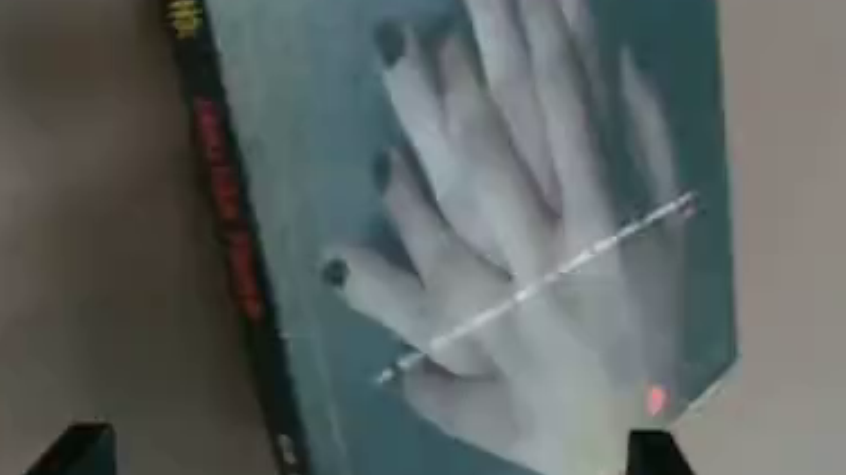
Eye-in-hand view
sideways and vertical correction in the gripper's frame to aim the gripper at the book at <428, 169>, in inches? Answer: 0.4 inches right / 1.7 inches up.
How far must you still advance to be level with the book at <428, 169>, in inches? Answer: 1.5 inches.
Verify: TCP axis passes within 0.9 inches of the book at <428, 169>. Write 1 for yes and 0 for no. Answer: 0
